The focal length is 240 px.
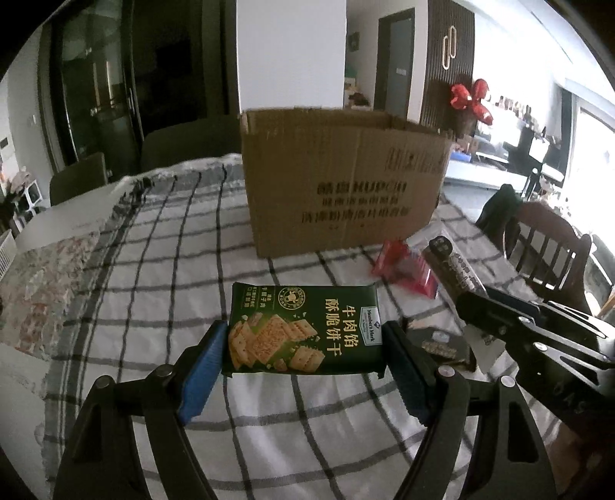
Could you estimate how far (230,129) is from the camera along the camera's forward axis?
23.18 inches

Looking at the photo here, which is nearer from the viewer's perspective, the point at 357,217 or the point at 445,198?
the point at 357,217

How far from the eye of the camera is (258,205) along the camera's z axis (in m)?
0.223

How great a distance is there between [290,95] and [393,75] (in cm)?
225.7

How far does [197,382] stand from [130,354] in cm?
17.6

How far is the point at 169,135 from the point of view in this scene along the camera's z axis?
564 mm

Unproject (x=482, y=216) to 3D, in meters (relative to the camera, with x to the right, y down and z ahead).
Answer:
(0.410, -0.105, 0.426)

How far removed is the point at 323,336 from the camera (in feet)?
0.347

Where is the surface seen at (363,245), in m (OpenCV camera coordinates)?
(0.074, -0.021, 0.294)

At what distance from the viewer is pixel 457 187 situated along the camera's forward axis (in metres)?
2.234

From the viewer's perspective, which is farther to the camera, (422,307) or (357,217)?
(357,217)

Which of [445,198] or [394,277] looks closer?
[394,277]

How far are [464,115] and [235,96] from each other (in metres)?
2.291

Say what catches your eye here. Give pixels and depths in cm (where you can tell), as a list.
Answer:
- table [154,269]: 26.3 cm
- floral cloth [42,277]
- dark small packet [442,346]: 18.2 cm
- green cracker packet [304,331]: 10.7 cm
- cardboard box [342,185]: 22.4 cm

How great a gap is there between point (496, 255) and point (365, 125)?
0.291 m

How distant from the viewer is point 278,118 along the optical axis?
0.284 metres

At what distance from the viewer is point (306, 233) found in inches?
10.31

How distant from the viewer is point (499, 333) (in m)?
0.092
